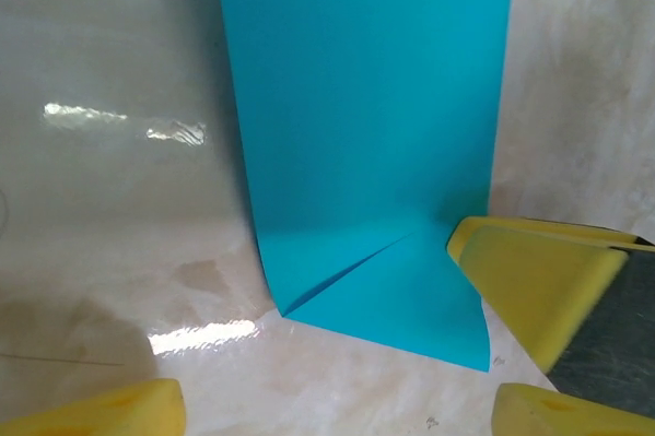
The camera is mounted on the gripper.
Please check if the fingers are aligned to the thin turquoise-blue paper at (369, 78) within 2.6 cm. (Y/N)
N.
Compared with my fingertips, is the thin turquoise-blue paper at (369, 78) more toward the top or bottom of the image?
Top.
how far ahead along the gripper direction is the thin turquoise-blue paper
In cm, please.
Roughly 4.9 cm.
